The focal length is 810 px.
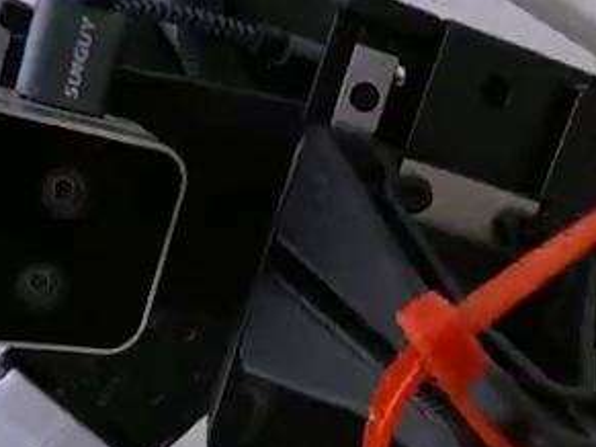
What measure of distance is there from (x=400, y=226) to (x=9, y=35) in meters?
0.08

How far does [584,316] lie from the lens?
4.70 inches

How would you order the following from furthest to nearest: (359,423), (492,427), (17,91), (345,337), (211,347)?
(211,347) → (359,423) → (17,91) → (345,337) → (492,427)

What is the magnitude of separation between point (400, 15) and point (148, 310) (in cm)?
7.5

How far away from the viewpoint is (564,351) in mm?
115

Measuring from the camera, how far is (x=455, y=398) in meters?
0.10

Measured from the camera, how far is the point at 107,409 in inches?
9.96

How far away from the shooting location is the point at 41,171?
141mm

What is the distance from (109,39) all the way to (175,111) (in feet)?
0.07

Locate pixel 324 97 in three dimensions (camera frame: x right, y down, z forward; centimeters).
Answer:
(0.6, -2.5, 16.3)

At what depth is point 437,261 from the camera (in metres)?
0.12

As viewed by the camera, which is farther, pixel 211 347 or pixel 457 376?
pixel 211 347

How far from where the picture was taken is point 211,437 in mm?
160

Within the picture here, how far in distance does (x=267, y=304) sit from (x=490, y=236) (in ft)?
0.14

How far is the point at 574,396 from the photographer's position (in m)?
0.10

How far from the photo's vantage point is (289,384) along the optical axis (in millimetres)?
136

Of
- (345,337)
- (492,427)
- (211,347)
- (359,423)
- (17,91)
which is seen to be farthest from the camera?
(211,347)

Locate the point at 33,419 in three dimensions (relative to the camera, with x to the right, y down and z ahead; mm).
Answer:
(-83, 62, 259)

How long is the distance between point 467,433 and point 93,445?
19.1 cm

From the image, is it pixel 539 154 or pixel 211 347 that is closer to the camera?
pixel 539 154

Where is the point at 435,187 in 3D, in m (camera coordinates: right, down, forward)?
(0.025, -0.006, 0.142)

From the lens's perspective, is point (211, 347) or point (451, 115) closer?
point (451, 115)

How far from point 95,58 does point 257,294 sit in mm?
51
